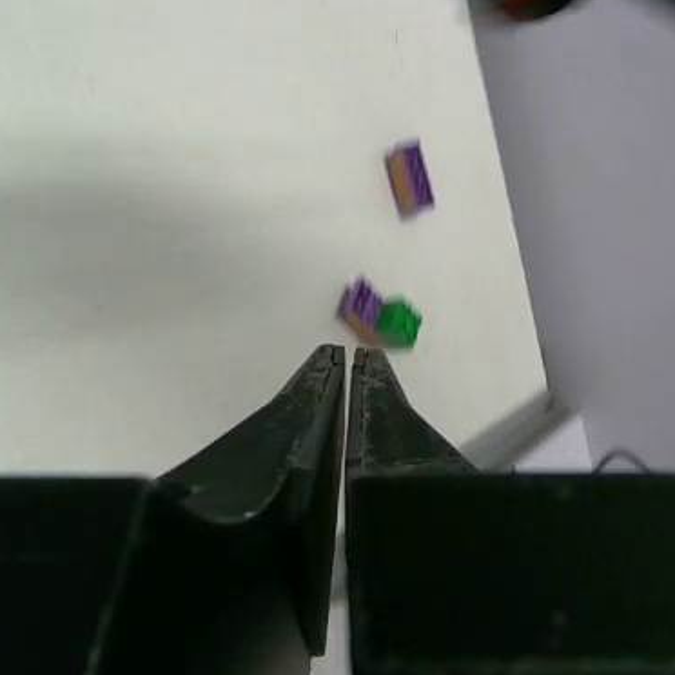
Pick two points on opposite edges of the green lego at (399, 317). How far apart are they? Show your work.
True size ≈ 3.7 cm
Endpoints: (393, 345), (404, 301)
Size in the image = √((404 − 393)² + (345 − 301)²) = 45 px
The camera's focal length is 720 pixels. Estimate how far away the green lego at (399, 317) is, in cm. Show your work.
Distance from the camera = focal length × true size / size in the image = 720 × 3.7 / 45 = 59.2 cm
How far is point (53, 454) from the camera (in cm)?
38.5
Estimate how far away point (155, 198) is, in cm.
46.0
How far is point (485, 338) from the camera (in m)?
0.76
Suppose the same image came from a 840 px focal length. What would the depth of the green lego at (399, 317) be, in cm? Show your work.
Distance from the camera = focal length × true size / size in the image = 840 × 3.7 / 45 = 69.1 cm
